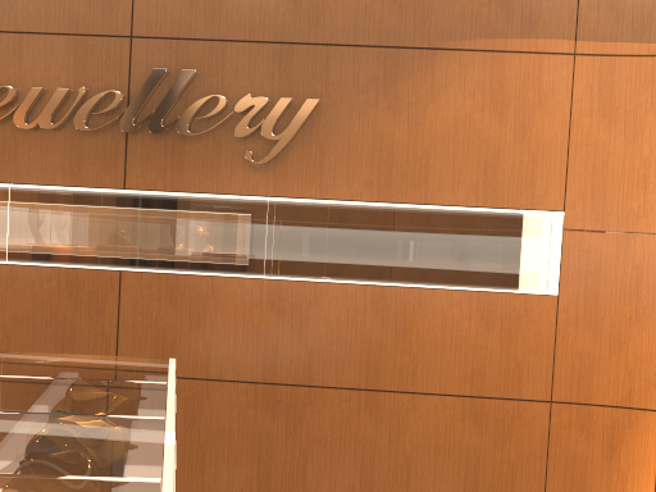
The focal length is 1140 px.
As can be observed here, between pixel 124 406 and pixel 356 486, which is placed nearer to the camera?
pixel 124 406

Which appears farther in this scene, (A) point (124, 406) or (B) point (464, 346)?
(B) point (464, 346)

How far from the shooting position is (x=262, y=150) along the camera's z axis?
5580mm

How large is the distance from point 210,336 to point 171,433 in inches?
131

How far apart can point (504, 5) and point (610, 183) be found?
0.99 metres

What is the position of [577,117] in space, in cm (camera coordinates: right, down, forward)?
(118, -61, 550)

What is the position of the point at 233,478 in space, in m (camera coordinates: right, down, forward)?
(-0.47, 1.16, 5.58)

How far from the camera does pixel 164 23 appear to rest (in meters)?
5.61

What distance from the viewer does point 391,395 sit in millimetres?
5541

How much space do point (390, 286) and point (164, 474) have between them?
147 inches

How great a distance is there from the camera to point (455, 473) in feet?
18.1

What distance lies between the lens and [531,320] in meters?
5.51

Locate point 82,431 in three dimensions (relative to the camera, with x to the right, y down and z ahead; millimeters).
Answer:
(-491, 370, 2241)

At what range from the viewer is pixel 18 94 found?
18.5 ft

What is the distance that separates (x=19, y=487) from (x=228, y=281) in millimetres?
3881

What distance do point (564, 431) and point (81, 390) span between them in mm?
3235

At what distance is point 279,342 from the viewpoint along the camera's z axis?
5569 millimetres

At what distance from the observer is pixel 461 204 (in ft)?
18.1

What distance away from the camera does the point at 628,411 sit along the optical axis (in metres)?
5.43

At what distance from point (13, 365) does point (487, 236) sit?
284 centimetres

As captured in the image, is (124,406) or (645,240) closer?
(124,406)
